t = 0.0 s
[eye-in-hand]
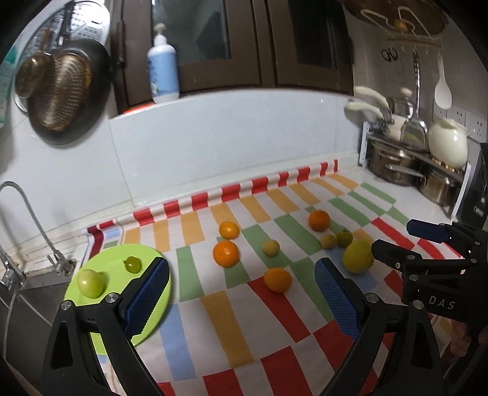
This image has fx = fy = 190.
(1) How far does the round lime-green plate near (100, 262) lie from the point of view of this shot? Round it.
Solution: 27 centimeters
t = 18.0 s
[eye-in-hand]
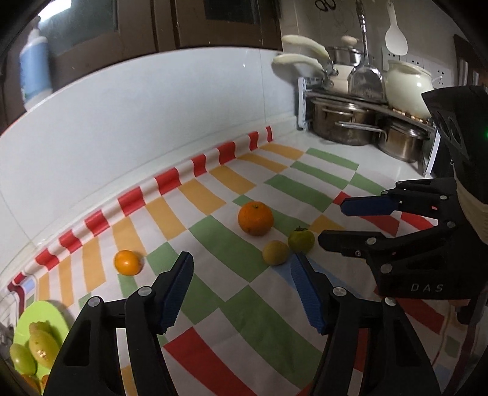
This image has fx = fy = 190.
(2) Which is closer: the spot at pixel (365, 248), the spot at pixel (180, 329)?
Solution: the spot at pixel (365, 248)
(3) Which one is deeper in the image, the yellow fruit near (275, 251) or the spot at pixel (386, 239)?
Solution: the yellow fruit near (275, 251)
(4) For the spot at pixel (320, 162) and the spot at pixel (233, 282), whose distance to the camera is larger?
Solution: the spot at pixel (320, 162)
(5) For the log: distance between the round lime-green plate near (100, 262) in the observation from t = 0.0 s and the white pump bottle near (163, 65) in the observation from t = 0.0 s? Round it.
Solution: 40 centimeters
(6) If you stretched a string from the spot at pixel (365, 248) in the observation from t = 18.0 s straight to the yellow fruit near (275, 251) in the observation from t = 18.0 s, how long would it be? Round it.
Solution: 10 centimeters
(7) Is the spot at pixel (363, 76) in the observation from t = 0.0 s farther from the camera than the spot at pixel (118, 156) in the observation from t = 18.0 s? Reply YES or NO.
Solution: YES
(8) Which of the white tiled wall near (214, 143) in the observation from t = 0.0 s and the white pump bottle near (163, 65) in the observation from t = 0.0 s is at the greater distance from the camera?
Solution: the white tiled wall
